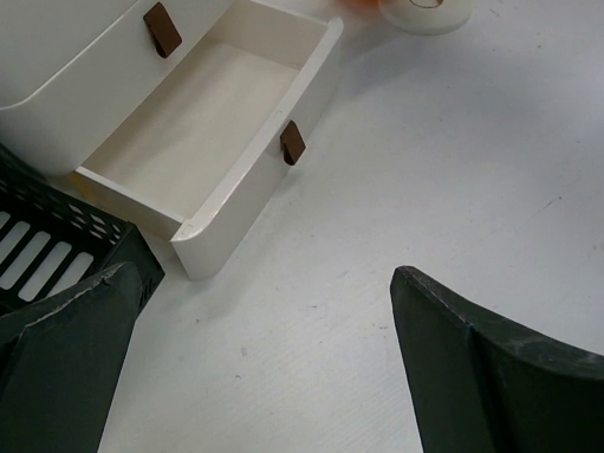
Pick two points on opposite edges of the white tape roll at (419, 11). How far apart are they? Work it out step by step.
True size: about 10.8 cm
Edges: (385, 18), (472, 4)
Size in pixels = sqrt((472 - 385)^2 + (18 - 4)^2) = 88 px
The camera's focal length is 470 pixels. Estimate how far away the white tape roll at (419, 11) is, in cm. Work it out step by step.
Depth = focal length * true size / size in pixels = 470 * 10.8 / 88 = 57.7 cm
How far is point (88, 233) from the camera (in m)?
0.395
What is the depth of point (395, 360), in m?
0.354
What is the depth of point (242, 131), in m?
0.465
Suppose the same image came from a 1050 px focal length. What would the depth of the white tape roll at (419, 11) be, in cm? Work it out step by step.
Depth = focal length * true size / size in pixels = 1050 * 10.8 / 88 = 128.9 cm
